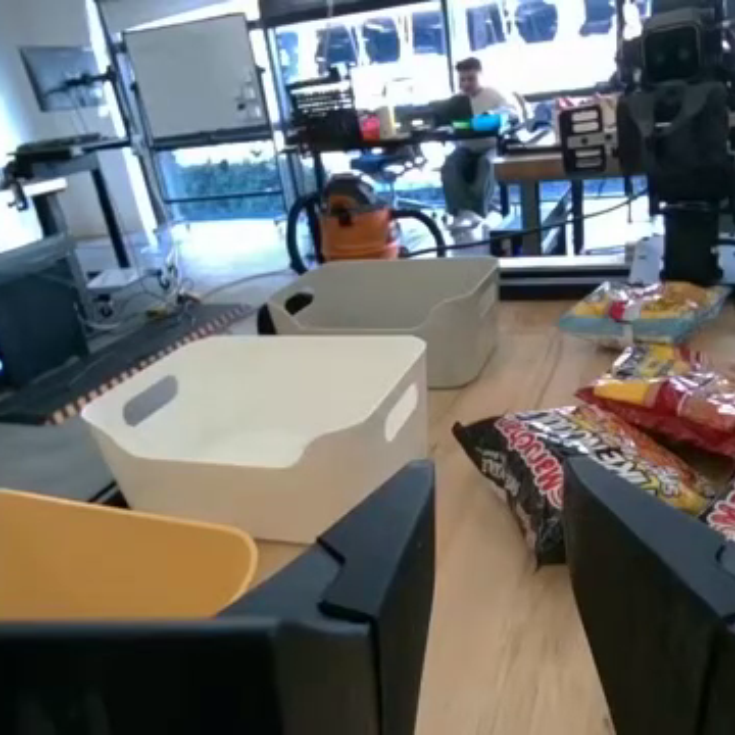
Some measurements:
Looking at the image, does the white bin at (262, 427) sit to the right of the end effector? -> no
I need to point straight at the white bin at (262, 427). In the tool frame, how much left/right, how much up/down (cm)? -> left 14.9, down 16.4
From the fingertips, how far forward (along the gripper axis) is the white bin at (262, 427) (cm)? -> 38.6
